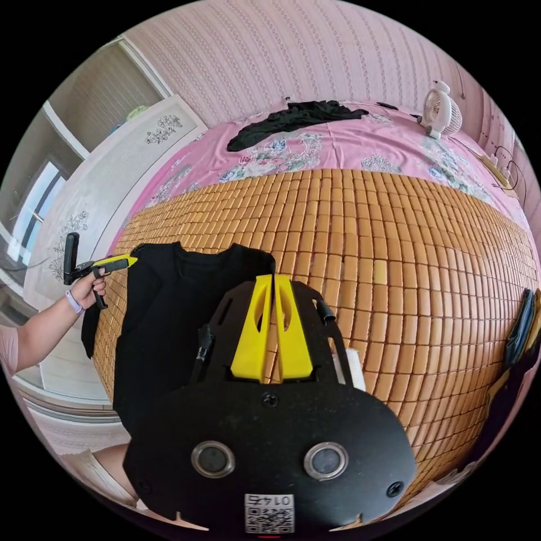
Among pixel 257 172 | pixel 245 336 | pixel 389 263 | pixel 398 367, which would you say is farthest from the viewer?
pixel 257 172

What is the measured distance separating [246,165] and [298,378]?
59.6 cm

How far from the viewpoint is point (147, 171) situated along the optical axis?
814 mm

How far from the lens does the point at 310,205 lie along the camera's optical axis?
299 mm

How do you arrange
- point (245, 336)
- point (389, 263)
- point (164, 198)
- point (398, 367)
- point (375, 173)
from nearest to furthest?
point (245, 336)
point (398, 367)
point (389, 263)
point (375, 173)
point (164, 198)

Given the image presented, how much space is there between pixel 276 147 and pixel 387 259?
0.527 metres

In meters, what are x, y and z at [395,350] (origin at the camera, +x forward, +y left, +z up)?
(0.161, -0.175, -0.102)

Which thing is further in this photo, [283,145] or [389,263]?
[283,145]

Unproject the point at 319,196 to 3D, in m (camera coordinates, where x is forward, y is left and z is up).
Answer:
(0.303, -0.109, 0.168)

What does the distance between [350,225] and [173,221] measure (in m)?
0.533

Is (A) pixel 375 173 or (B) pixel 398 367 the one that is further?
(A) pixel 375 173

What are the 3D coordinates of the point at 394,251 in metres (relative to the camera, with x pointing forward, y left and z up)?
(0.209, -0.208, 0.041)

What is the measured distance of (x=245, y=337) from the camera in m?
0.073

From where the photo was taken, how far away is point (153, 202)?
685 millimetres

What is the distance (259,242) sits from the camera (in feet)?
1.000

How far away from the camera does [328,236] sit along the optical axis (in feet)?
0.852

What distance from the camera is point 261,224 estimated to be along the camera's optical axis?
0.323 meters

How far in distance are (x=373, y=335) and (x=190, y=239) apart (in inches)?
17.75

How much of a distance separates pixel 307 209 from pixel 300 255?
0.356ft

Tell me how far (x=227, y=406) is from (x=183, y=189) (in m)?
0.763

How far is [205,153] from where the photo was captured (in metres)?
0.701

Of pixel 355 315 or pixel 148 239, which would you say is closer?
pixel 355 315

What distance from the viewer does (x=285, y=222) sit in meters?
0.301
